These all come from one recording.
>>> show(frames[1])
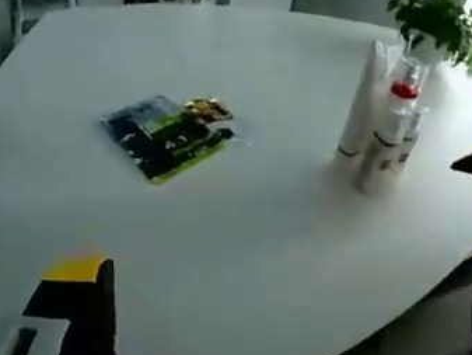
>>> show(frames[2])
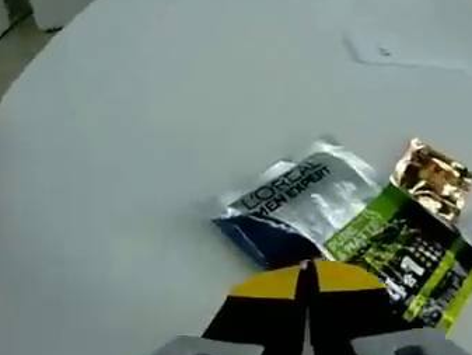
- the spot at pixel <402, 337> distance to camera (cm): 5.5
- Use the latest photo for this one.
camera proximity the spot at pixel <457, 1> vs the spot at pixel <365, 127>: spot at pixel <365, 127>
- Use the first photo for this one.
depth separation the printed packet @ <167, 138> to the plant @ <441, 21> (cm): 33.8
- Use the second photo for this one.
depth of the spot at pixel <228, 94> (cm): 25.5
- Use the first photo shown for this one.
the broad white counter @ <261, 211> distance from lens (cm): 32.2
